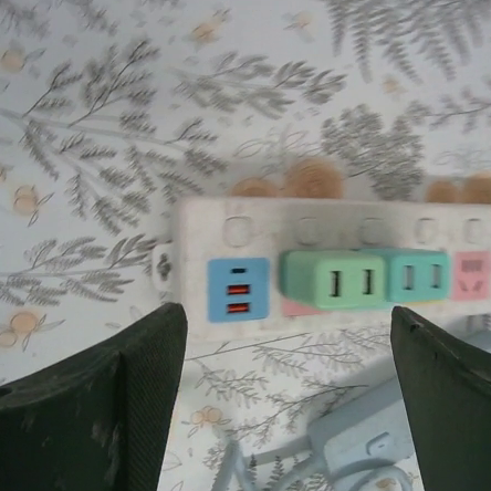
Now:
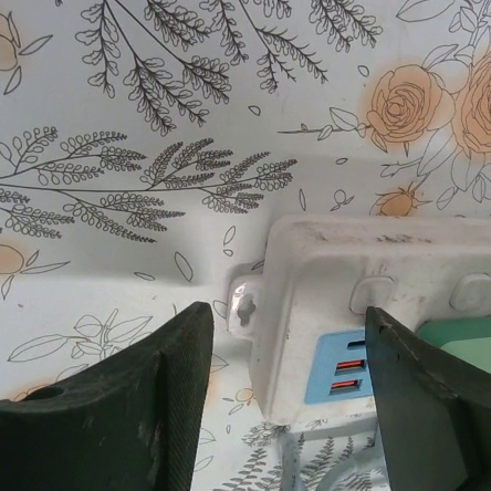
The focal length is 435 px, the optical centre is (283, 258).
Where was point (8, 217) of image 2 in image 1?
[28, 294]
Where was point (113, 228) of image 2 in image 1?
[91, 294]
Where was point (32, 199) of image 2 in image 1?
[42, 282]
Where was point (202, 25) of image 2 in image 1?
[129, 177]
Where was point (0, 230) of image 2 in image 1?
[23, 304]
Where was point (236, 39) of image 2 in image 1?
[148, 181]
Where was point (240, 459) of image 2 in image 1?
[205, 483]
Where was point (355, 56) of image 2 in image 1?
[216, 179]
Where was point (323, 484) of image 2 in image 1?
out of view
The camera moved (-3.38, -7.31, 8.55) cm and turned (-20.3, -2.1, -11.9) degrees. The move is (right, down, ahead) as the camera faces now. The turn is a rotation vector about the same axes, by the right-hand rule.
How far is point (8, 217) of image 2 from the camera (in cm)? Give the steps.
Same point in image 1: (28, 294)
Lens distortion: small
Without the rotation = (28, 294) rotated by (20.3, 2.1, 11.9) degrees = (50, 84)
Disparity in y = 84 - 217 = -133 px
Pixels from centre = 84 - 258 = -174 px
Depth = (focal length * move down - pixels from centre * move ahead) / disparity = (435 * (-7.31) - (-174) * 8.55) / (-133) = (-3179.85 - (-1487.7)) / (-133) = -1692.15 / (-133) = 12.7 cm
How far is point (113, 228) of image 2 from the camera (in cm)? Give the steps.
Same point in image 1: (91, 294)
Lens distortion: small
Without the rotation = (91, 294) rotated by (20.3, 2.1, 11.9) degrees = (114, 97)
Disparity in y = 97 - 228 = -131 px
Pixels from centre = 97 - 258 = -161 px
Depth = (focal length * move down - pixels from centre * move ahead) / disparity = (435 * (-7.31) - (-161) * 8.55) / (-131) = (-3179.85 - (-1376.55)) / (-131) = -1803.3 / (-131) = 13.8 cm
